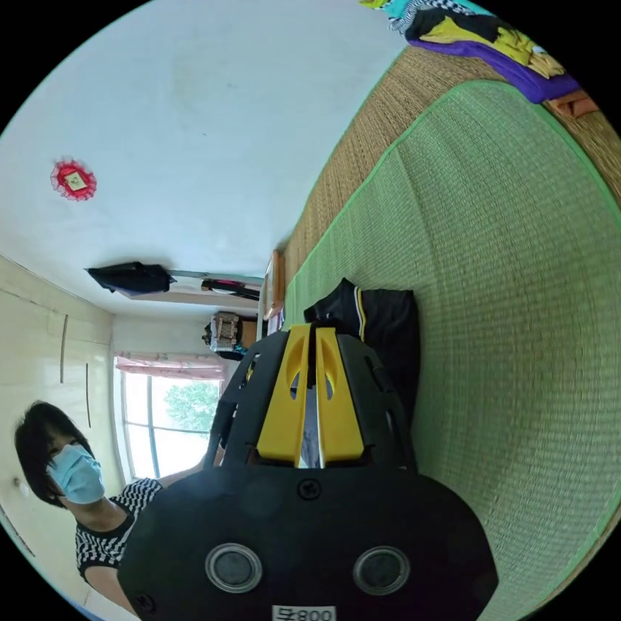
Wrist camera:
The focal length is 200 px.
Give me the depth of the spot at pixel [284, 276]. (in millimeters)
It's about 1290 mm away.
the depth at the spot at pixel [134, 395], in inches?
The camera is 130.6 in from the spot at pixel [134, 395].
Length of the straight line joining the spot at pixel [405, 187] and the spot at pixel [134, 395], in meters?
5.492 m
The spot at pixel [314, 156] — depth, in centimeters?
Around 67.5 cm.
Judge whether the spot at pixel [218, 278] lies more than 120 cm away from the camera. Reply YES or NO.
YES
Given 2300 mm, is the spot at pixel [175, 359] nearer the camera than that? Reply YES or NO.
NO
